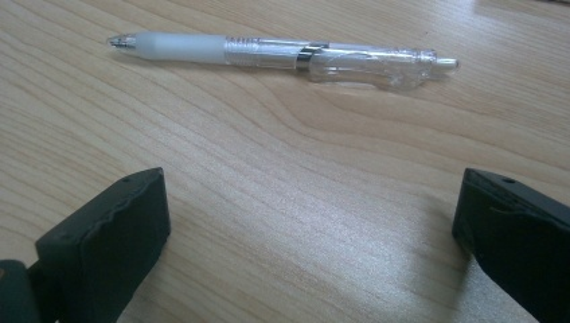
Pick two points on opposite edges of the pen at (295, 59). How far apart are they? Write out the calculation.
True size: about 14.6 cm
Opposite edges: (111, 45), (450, 72)
Size in the image = sqrt((450 - 111)^2 + (72 - 45)^2) = 340 px
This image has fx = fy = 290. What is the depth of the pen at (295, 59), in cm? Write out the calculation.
Distance from the camera = focal length * true size / size in the image = 290 * 14.6 / 340 = 12.5 cm
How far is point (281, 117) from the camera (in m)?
0.117
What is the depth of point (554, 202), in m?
0.064
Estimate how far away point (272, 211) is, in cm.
10.0
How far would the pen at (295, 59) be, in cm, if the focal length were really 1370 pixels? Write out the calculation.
Distance from the camera = focal length * true size / size in the image = 1370 * 14.6 / 340 = 58.8 cm
